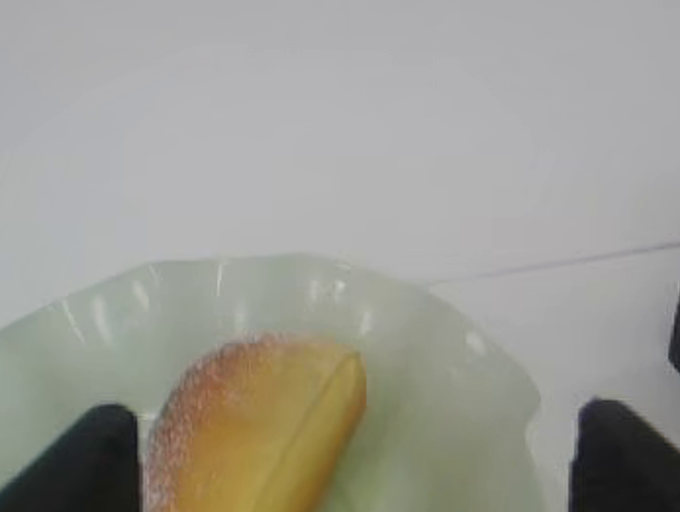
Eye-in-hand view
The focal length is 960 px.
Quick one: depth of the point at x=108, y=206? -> 21.7 in
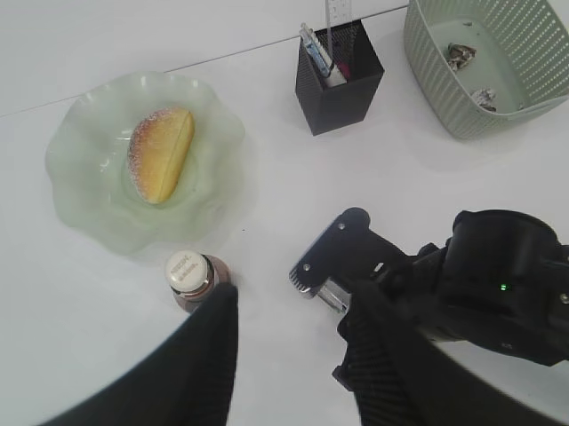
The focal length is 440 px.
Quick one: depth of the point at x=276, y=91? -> 22.9 in
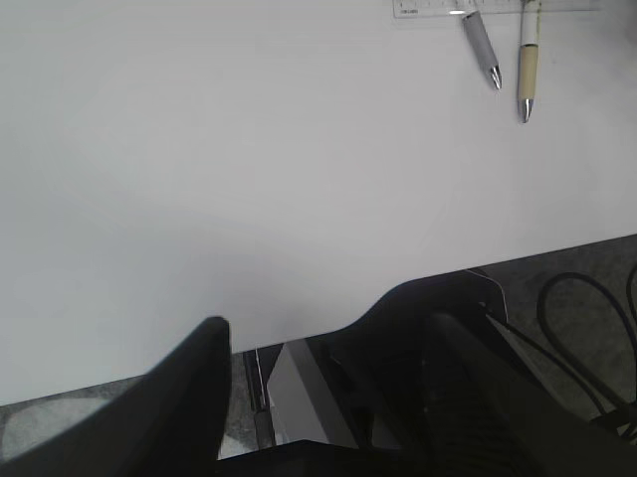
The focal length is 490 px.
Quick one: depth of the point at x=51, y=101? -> 12.0 in
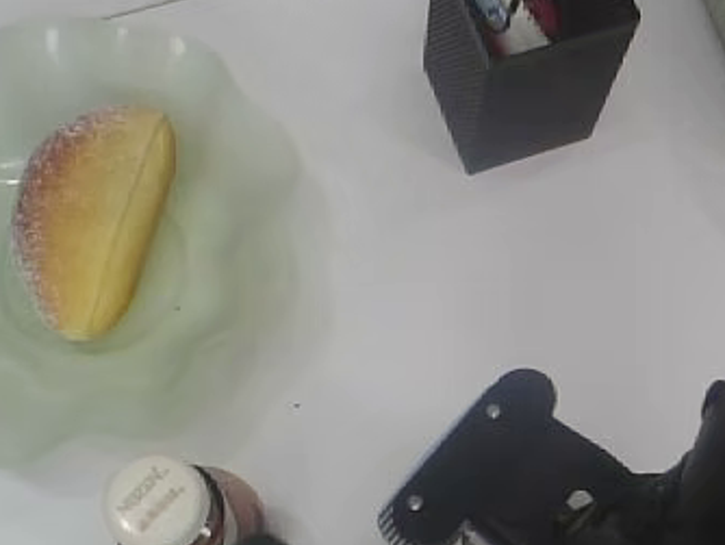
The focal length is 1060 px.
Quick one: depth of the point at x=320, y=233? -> 21.8 in
